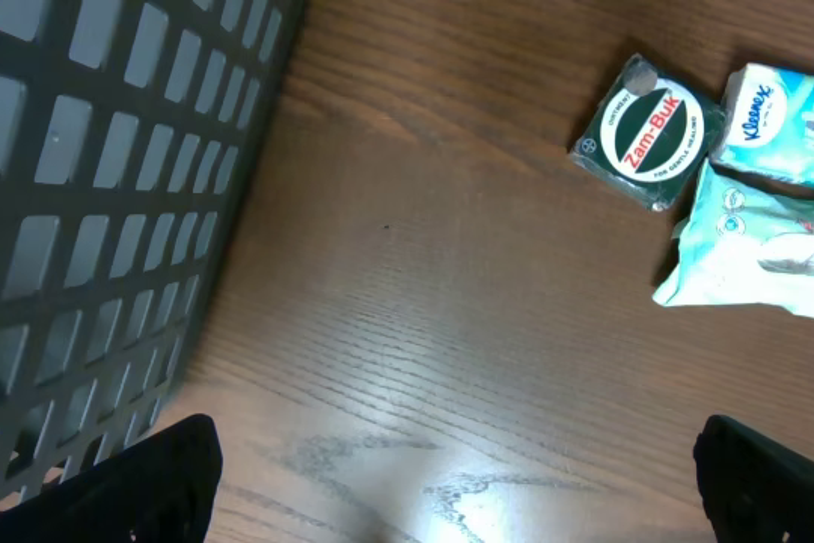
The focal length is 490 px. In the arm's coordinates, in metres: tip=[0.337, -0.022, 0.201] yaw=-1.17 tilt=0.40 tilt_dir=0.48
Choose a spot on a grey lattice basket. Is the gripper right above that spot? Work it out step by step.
Grey lattice basket: at (122, 85)
Going straight down, the gripper lands at: (463, 306)
Gap right in the image: about -0.107 m
Gap up in the image: about 0.089 m
Image right, in the arm's axes = (cos(yaw), sin(yaw)) = (cos(-1.17), sin(-1.17)) = (0.390, -0.921)
Image up, in the arm's axes = (-sin(yaw), cos(yaw)) = (0.921, 0.390)
Move = gap right * image right + gap up * image up = -0.107 * (0.390, -0.921) + 0.089 * (0.921, 0.390) = (0.040, 0.133) m
Target = tip + move = (0.337, -0.022) + (0.040, 0.133) = (0.377, 0.111) m
Distance to move = sqrt(0.040^2 + 0.133^2) = 0.139 m
Lined up (within 0.02 m)? 0.139 >= 0.02, so no
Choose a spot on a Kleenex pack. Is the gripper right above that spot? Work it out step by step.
Kleenex pack: at (802, 118)
Going straight down, the gripper lands at: (463, 306)
Gap right in the image: about 0.180 m
Gap up in the image: about 0.107 m
Image right, in the arm's axes = (cos(yaw), sin(yaw)) = (cos(-1.17), sin(-1.17)) = (0.390, -0.921)
Image up, in the arm's axes = (-sin(yaw), cos(yaw)) = (0.921, 0.390)
Move = gap right * image right + gap up * image up = 0.180 * (0.390, -0.921) + 0.107 * (0.921, 0.390) = (0.169, -0.124) m
Target = tip + move = (0.337, -0.022) + (0.169, -0.124) = (0.506, -0.146) m
Distance to move = sqrt(0.169^2 + (-0.124)^2) = 0.210 m
Lined up (within 0.02 m)? 0.210 >= 0.02, so no
